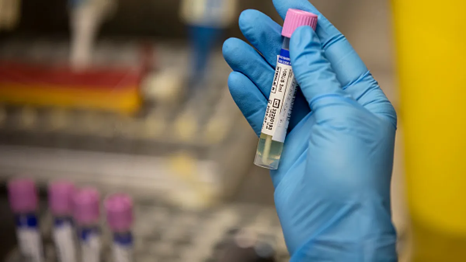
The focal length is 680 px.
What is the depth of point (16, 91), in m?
0.547
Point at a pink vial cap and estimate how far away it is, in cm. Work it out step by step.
Location: (119, 212)
Endpoints: (117, 194), (121, 231)
Apparent size = sqrt((121 - 117)^2 + (231 - 194)^2) = 37 px
Real size ≈ 2.4 cm
Depth = focal length * real size / apparent size = 680 * 2.4 / 37 = 44.1 cm
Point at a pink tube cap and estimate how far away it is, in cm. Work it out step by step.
Location: (86, 206)
Endpoints: (86, 224), (87, 187)
Apparent size = sqrt((87 - 86)^2 + (224 - 187)^2) = 37 px
Real size ≈ 2.3 cm
Depth = focal length * real size / apparent size = 680 * 2.3 / 37 = 42.3 cm
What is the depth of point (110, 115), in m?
0.545
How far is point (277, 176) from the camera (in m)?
0.375
